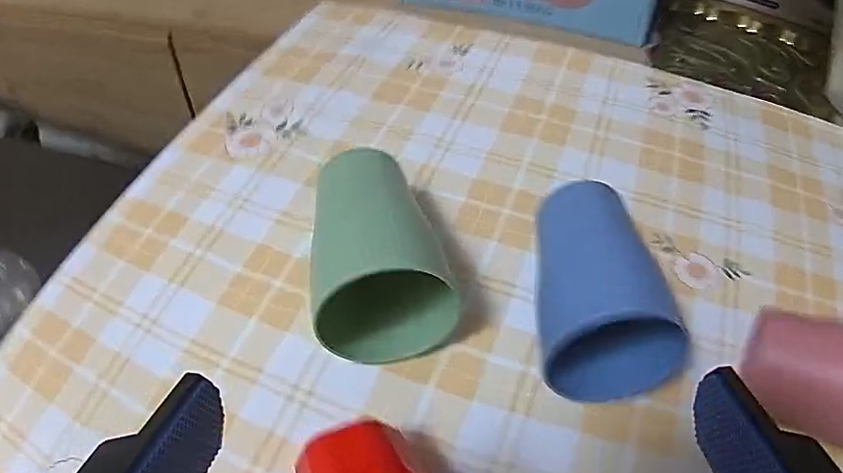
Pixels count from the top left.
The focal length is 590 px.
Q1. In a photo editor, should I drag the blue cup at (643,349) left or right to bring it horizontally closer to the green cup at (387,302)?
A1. left

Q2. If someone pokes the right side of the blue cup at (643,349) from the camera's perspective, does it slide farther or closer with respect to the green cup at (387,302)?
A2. closer

